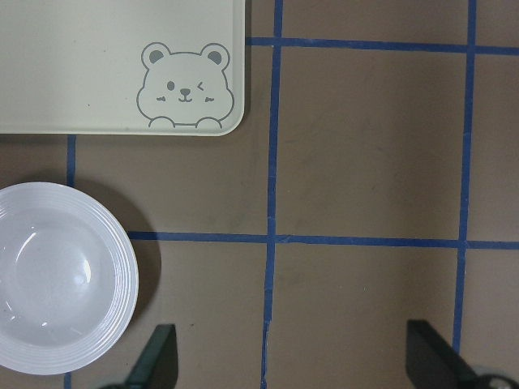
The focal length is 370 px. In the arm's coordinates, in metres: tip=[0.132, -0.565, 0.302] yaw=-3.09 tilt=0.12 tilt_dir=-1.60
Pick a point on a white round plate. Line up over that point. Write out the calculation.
White round plate: pixel (69, 275)
Spot straight below the gripper: (270, 247)
Gap right in the image: about -0.240 m
Gap up in the image: about -0.027 m
Image right, in the arm's axes = (cos(yaw), sin(yaw)) = (cos(-3.09), sin(-3.09)) = (-0.999, -0.052)
Image up, in the arm's axes = (-sin(yaw), cos(yaw)) = (0.052, -0.999)
Move = gap right * image right + gap up * image up = -0.240 * (-0.999, -0.052) + (-0.027) * (0.052, -0.999) = (0.238, 0.039) m
Target = tip + move = (0.132, -0.565) + (0.238, 0.039) = (0.370, -0.526) m
Length of the move = sqrt(0.238^2 + 0.039^2) = 0.241 m
Lined up before moving (within 0.02 m)? 0.241 >= 0.02, so no
